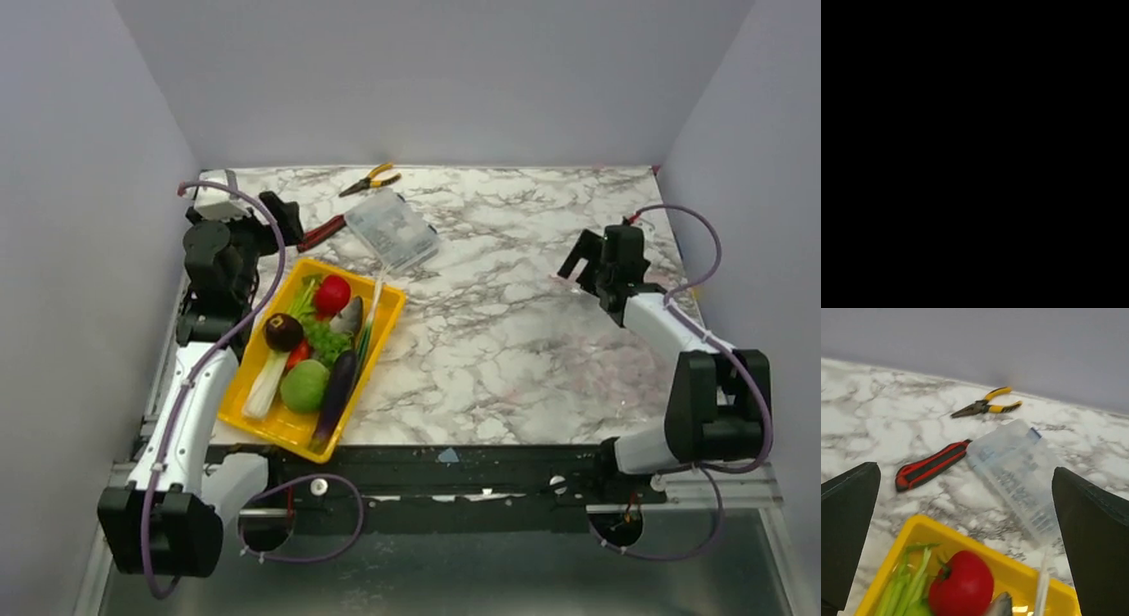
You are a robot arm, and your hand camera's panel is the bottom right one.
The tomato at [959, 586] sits 237mm from the gripper's fingertips.
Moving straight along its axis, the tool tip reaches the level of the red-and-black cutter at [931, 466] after 192mm.
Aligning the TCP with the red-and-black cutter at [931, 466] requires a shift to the left.
